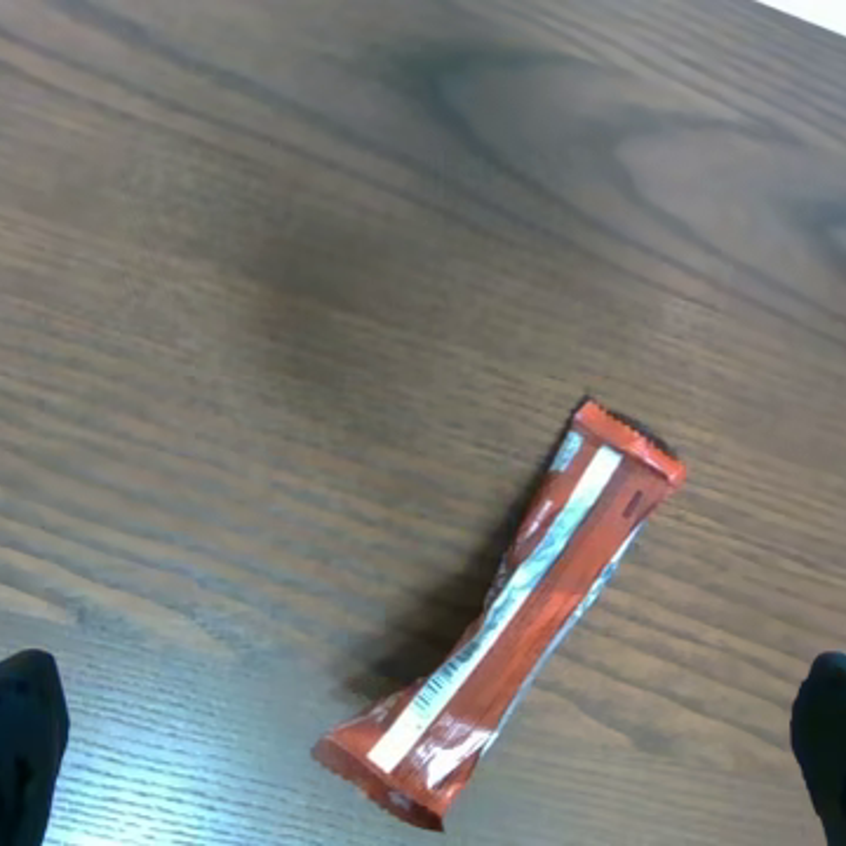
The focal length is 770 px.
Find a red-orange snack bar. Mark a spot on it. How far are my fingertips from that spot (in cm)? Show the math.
Where the fingertips would meet: at (421, 694), depth ≈ 9.5 cm
Red-orange snack bar: at (405, 750), depth ≈ 25.6 cm
Ahead = object depth − fingertip depth = 25.6 − 9.5 = 16.1 cm
Right of the fingertips ≈ -0.7 cm
Down from the fingertips ≈ 7.6 cm
Total distance = √(ahead² + right² + down²) = √(16.1² + (-0.7)² + 7.6²) = 17.8 cm
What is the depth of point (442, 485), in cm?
30.7
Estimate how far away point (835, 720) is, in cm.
8.6
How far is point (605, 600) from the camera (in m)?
0.313
